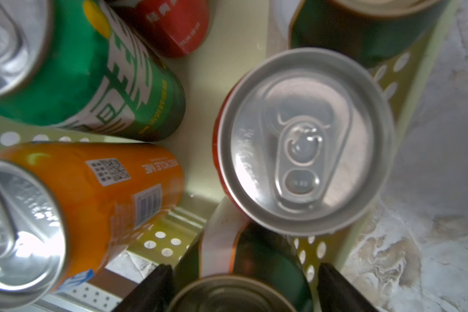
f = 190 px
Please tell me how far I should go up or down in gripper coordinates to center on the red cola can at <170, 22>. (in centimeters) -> Up: 11.2 centimeters.
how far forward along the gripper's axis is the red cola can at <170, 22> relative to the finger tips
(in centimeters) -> Approximately 8.9 centimeters.
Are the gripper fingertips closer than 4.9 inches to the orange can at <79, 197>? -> Yes.
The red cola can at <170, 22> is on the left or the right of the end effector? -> Left.
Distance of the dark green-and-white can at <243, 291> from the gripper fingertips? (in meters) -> Approximately 0.031 meters.
